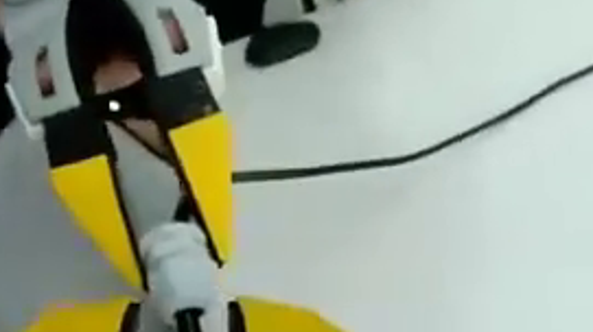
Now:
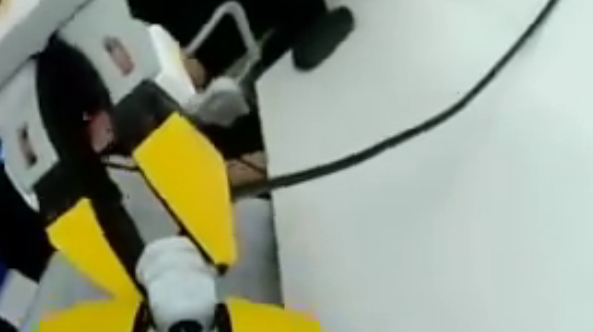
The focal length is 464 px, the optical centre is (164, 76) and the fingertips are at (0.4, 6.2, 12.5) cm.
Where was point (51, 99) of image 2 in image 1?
[77, 36]
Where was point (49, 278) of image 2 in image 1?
out of view
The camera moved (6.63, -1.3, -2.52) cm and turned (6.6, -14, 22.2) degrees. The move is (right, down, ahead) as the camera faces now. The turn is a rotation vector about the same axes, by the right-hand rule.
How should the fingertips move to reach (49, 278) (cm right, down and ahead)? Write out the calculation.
Same point in image 1: out of view, so can't triangulate
Depth by eye ≈ 32.8 cm
Right of the camera ≈ -9.0 cm
Down from the camera ≈ 15.7 cm
Offset = (right, down, depth) − fingertips = (-9.0, 15.7, 32.8) − (0.4, 6.2, 12.5) = (-9.4, 9.5, 20.3) cm
Is that point where the fingertips would close? no
